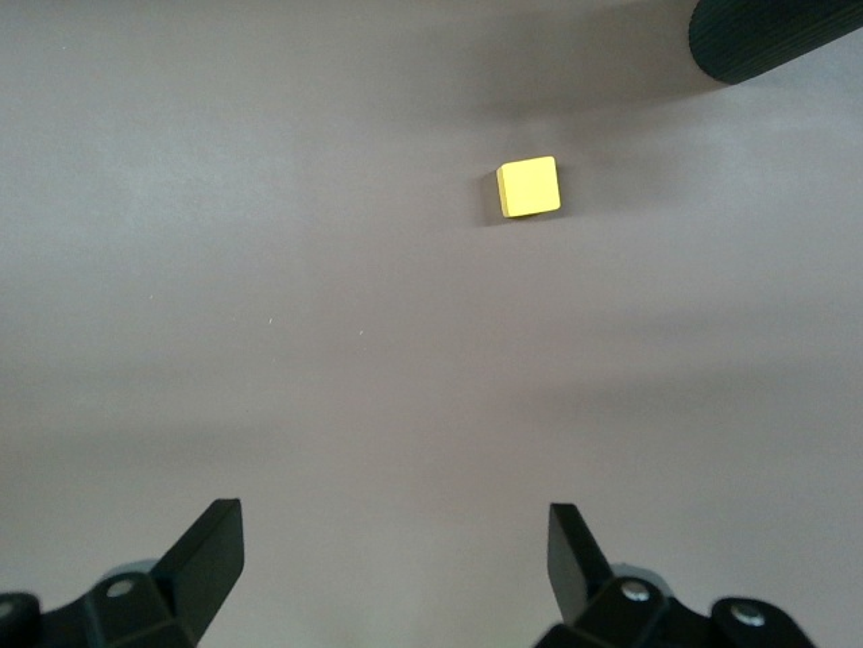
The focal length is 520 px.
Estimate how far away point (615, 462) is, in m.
0.592
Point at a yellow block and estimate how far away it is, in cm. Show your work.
Pixel: (529, 181)
Edges: (499, 191), (558, 182)
Size in the image = sqrt((558 - 499)^2 + (191 - 182)^2) = 60 px
Real size ≈ 5.5 cm
Distance from the camera = focal length * real size / size in the image = 520 * 5.5 / 60 = 47.7 cm
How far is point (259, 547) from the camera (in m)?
0.617
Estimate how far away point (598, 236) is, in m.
0.546
